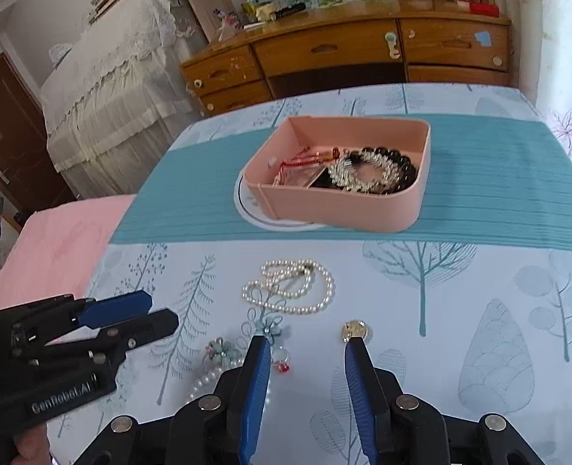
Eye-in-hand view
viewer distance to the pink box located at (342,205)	0.255 metres.
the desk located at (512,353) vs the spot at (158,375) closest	The desk located at (512,353).
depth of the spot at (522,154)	0.266 metres.
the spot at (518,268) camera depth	0.189 metres.
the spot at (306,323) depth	0.228 metres.
